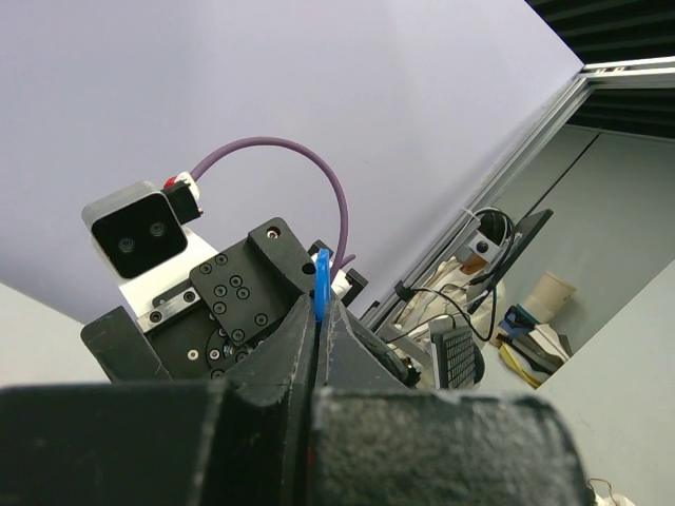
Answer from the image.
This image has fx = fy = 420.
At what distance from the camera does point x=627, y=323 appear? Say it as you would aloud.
two hundred twenty-three centimetres
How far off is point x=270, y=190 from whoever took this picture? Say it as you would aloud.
seventy-seven centimetres
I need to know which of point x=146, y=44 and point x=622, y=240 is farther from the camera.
point x=622, y=240
